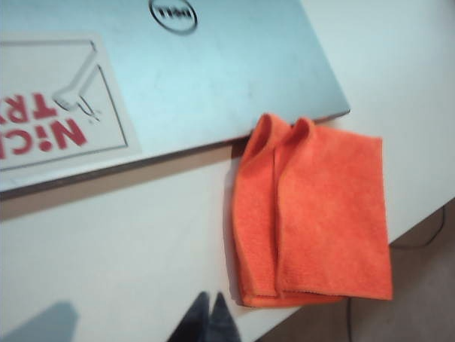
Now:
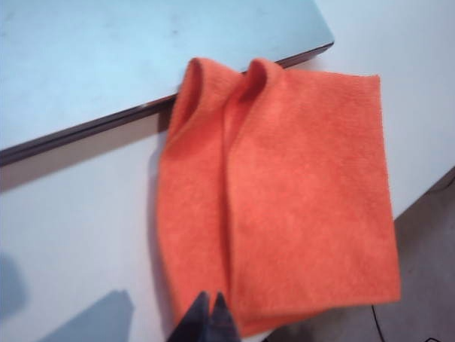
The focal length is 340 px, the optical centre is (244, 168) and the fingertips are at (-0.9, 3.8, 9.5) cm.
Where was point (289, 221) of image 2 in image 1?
[317, 230]
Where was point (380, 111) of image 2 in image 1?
[381, 162]
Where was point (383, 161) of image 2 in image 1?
[382, 199]
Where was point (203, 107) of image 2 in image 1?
[268, 145]
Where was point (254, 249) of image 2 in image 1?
[295, 244]
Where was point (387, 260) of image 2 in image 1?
[383, 269]
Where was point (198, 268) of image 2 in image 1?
[256, 252]
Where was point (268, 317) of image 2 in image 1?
[301, 292]
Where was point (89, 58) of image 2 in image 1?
[199, 105]
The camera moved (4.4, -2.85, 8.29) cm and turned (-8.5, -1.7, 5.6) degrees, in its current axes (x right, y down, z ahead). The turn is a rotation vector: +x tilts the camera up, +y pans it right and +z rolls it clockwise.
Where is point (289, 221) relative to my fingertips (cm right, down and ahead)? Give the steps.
In image 1: (317, 230)
Lens distortion: small
With the camera's turn undone = (317, 230) rotated by (8.5, 1.7, -5.6) degrees = (330, 171)
Shift in y = 171 - 221 = -50 px
Pixels from centre = 171 - 168 = 3 px
Depth = (focal length * move down - pixels from centre * move ahead) / shift = (340 * (-2.85) - 3 * 8.29) / (-50) = (-969 - 24.87) / (-50) = -993.87 / (-50) = 19.9 cm
Right of the camera = (x - centre x) * depth / focal length = (289 - 244) * 19.9 / 340 = 2.6 cm
Down from the camera = (y - centre y) * depth / focal length = (221 - 168) * 19.9 / 340 = 3.1 cm
Offset = (right, down, depth) - fingertips = (2.6, 3.1, 19.9) - (-0.9, 3.8, 9.5) = (3.5, -0.7, 10.4) cm
Between the fingers? no
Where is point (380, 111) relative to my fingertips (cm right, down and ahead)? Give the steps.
In image 1: (381, 162)
Lens distortion: small
With the camera's turn undone = (381, 162) rotated by (8.5, 1.7, -5.6) degrees = (392, 96)
Shift in y = 96 - 111 = -15 px
Pixels from centre = 96 - 168 = -72 px
Depth = (focal length * move down - pixels from centre * move ahead) / shift = (340 * (-2.85) - (-72) * 8.29) / (-15) = (-969 - (-596.88)) / (-15) = -372.12 / (-15) = 24.8 cm
Right of the camera = (x - centre x) * depth / focal length = (380 - 244) * 24.8 / 340 = 9.9 cm
Down from the camera = (y - centre y) * depth / focal length = (111 - 168) * 24.8 / 340 = -4.2 cm
Offset = (right, down, depth) - fingertips = (9.9, -4.2, 24.8) - (-0.9, 3.8, 9.5) = (10.8, -8.0, 15.3) cm
Between the fingers? no
